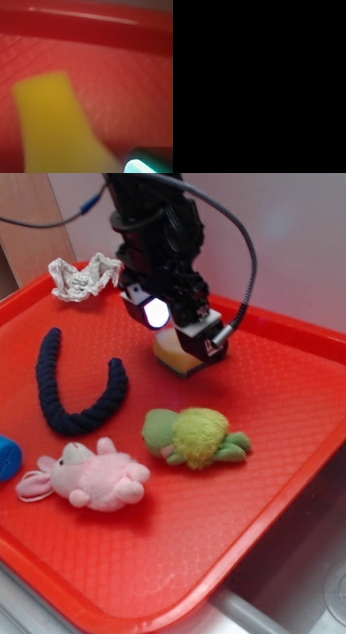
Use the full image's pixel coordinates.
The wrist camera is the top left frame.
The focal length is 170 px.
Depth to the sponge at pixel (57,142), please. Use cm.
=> 11.3
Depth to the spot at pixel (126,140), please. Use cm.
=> 12.3
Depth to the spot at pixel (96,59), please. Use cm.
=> 13.1
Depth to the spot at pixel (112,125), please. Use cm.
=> 12.3
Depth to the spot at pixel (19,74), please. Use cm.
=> 11.9
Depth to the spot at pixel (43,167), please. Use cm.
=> 10.8
